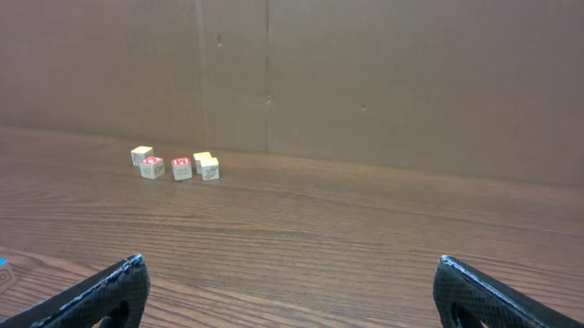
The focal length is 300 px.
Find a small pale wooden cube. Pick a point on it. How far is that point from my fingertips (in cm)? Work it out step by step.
Where the fingertips would meet: pixel (288, 271), depth: about 9.5 cm
Small pale wooden cube: pixel (151, 164), depth: about 52.9 cm
Ahead = object depth - fingertip depth = 52.9 - 9.5 = 43.4 cm
Right of the fingertips: about -24.8 cm
Down from the fingertips: about -3.2 cm
Distance = sqrt(ahead^2 + right^2 + down^2) = sqrt(43.4^2 + (-24.8)^2 + (-3.2)^2) = 50.1 cm
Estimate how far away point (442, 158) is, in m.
0.58
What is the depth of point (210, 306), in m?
0.30
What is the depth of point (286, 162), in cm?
62.0
